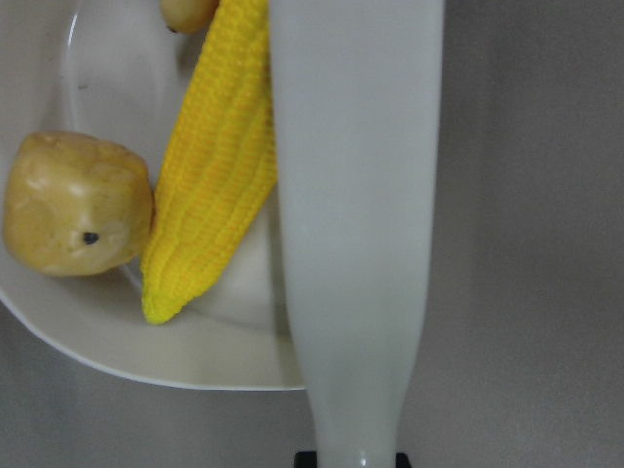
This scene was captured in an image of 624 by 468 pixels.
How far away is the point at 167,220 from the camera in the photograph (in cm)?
19.8

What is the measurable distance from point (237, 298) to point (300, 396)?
7.2cm

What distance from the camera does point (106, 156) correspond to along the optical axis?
7.17 inches

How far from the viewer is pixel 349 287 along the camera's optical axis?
124 millimetres

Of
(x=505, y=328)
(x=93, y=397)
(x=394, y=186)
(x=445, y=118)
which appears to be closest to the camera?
(x=394, y=186)

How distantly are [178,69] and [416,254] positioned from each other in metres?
0.154

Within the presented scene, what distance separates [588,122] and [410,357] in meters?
0.132

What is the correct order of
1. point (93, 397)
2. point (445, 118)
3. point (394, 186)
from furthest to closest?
point (93, 397) > point (445, 118) > point (394, 186)

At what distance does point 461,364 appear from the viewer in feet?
0.771

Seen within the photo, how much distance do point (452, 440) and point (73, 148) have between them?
0.237 metres

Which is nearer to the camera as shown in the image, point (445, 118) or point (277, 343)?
point (445, 118)

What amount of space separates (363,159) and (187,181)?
0.095 m

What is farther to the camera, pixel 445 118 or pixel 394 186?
pixel 445 118

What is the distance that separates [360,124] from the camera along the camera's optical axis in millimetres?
115

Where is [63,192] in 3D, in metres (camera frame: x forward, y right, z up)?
(0.173, -0.095, 0.016)

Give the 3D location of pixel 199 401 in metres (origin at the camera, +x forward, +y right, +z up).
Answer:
(0.284, -0.070, -0.105)

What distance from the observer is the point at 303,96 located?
0.115 meters

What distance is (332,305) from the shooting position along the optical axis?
125mm

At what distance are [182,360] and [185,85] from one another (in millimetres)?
132

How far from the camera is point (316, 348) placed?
0.129 m

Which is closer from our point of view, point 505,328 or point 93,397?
point 505,328

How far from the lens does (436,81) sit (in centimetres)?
11.6

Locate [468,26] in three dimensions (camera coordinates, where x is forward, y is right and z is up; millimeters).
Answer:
(186, 64, 86)
